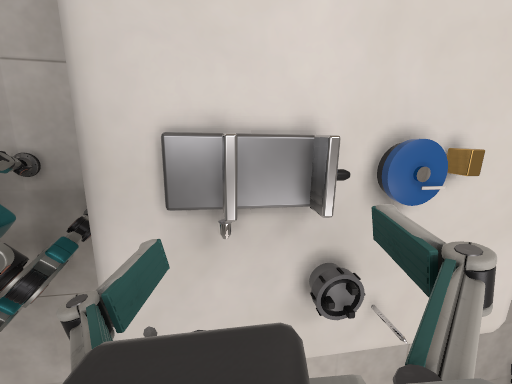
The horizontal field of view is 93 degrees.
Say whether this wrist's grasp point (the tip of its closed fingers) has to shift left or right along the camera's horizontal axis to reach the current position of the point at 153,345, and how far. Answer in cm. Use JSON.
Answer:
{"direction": "left", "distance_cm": 2.0}

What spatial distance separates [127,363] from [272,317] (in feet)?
1.785

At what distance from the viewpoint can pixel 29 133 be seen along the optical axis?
3.185ft

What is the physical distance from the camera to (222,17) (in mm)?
374

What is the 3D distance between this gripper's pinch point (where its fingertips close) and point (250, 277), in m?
0.345

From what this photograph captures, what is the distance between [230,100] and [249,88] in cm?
3.7

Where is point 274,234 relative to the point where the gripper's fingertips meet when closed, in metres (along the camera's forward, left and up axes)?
(0.303, -0.030, -0.050)

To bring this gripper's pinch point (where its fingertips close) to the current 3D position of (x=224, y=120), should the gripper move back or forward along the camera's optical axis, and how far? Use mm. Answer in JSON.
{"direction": "forward", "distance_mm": 240}

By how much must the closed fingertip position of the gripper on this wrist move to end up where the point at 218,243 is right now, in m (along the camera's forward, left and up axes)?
(0.288, 0.076, -0.064)

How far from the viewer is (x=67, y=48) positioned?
370 mm

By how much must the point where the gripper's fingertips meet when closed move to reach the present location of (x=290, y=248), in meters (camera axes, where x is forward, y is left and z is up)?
(0.316, -0.062, -0.080)

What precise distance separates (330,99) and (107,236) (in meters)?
0.456

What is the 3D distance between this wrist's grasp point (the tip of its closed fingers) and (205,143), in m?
0.262

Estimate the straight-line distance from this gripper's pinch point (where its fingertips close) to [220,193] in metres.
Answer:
0.255

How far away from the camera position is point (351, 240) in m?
0.505

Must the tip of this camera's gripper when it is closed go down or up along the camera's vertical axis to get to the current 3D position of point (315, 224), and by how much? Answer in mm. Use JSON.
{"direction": "down", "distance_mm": 32}

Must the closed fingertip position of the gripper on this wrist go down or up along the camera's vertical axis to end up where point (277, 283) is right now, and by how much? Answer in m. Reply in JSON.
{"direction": "down", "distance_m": 0.154}

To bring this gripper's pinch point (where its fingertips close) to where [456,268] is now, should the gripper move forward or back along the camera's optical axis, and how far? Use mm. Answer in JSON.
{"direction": "back", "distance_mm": 73}

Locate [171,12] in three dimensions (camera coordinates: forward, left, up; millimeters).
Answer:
(362, 125, 265)

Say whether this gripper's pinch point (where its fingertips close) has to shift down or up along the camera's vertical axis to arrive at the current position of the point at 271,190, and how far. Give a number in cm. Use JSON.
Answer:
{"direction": "up", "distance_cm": 3.5}
